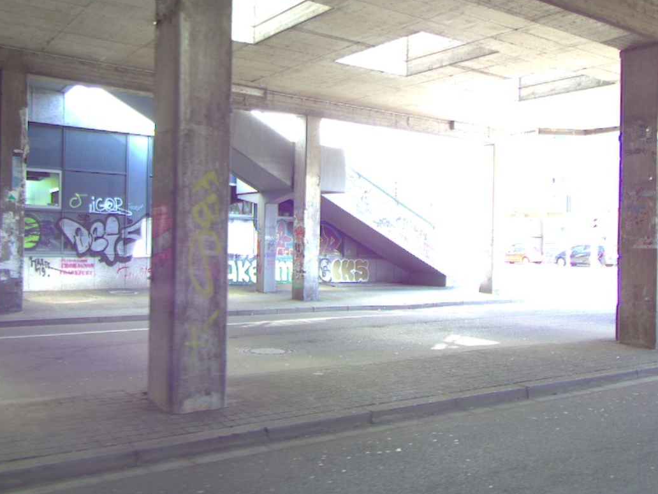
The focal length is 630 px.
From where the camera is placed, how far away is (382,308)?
14.3m

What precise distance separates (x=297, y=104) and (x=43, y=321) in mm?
7879

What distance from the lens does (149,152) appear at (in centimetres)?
496

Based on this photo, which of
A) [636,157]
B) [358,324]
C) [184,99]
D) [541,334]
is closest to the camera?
[184,99]

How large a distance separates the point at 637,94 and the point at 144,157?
7.26m

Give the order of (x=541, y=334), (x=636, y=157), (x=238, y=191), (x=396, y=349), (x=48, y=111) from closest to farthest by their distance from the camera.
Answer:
(x=396, y=349)
(x=636, y=157)
(x=541, y=334)
(x=48, y=111)
(x=238, y=191)

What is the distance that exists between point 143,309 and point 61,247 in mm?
11692

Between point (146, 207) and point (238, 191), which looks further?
point (238, 191)

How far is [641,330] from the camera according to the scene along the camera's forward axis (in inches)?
361

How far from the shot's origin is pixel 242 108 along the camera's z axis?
595 inches

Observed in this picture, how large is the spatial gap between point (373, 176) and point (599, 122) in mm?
6911

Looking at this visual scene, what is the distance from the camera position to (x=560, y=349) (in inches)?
331

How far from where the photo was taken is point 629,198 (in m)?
9.32

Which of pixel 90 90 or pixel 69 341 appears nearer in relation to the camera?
pixel 69 341

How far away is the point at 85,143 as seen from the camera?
15.7m

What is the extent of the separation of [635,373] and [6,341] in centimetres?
797

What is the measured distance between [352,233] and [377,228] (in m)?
1.54

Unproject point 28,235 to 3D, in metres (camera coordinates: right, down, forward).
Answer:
(-7.49, -0.27, 14.86)

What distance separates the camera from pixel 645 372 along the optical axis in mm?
7607

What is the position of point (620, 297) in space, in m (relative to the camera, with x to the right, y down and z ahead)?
(4.07, 0.67, 9.45)

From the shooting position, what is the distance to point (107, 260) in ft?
52.7

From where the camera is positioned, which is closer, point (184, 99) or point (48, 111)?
point (184, 99)

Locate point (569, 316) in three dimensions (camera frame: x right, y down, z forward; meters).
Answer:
(4.74, 1.32, 13.27)
